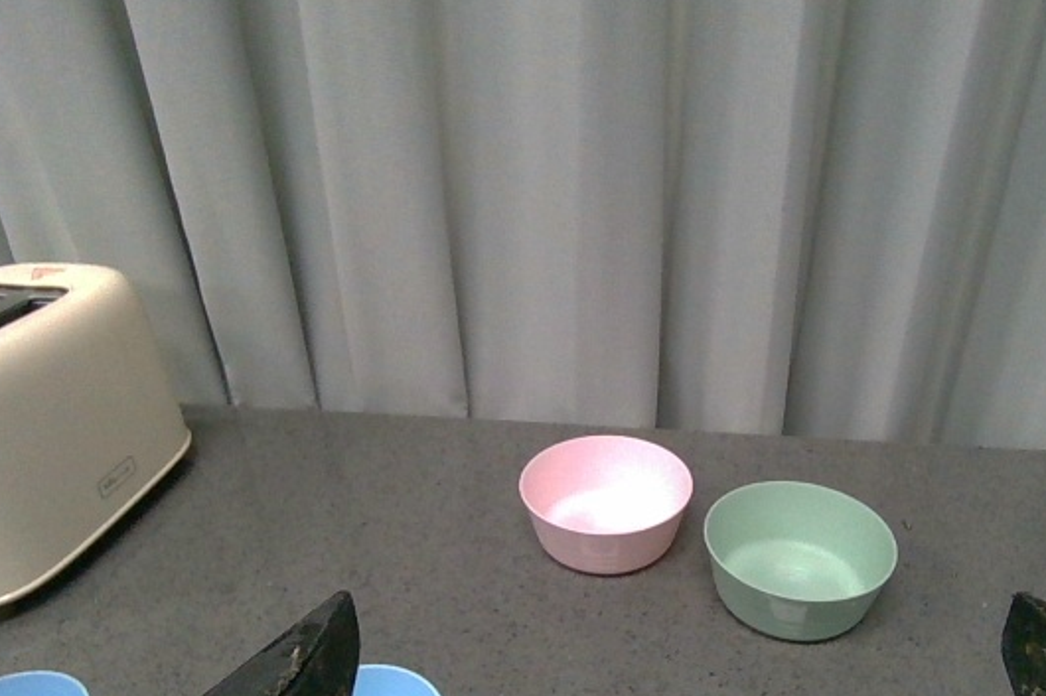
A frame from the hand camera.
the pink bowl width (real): 112mm
